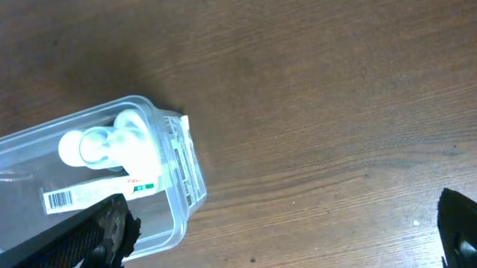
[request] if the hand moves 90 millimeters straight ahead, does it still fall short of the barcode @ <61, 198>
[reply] Yes
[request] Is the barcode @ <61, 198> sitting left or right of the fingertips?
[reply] Left
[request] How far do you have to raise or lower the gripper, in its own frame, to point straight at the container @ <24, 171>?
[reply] Down by 162 millimeters
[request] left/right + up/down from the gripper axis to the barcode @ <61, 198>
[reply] Left by 218 millimeters; down by 146 millimeters
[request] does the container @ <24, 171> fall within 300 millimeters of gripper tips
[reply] No
